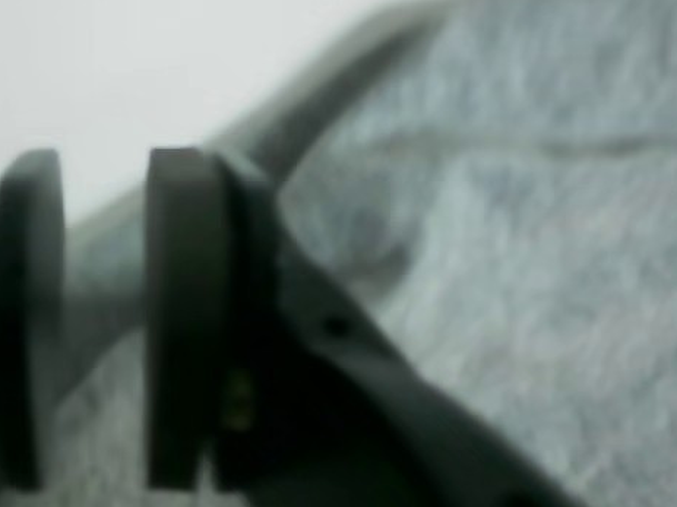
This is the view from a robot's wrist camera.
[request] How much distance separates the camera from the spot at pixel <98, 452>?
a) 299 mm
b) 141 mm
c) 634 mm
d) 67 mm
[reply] b) 141 mm
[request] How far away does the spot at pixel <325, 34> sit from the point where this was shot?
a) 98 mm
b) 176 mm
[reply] b) 176 mm
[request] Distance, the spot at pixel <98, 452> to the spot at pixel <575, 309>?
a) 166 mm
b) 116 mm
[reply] b) 116 mm
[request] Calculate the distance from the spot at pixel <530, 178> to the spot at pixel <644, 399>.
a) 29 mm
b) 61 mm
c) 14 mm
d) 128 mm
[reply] b) 61 mm
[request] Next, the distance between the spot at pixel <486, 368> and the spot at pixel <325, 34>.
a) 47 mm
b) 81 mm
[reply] b) 81 mm
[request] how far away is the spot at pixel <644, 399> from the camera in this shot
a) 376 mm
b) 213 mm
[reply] b) 213 mm
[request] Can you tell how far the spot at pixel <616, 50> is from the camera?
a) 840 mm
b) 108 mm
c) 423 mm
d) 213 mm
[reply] d) 213 mm
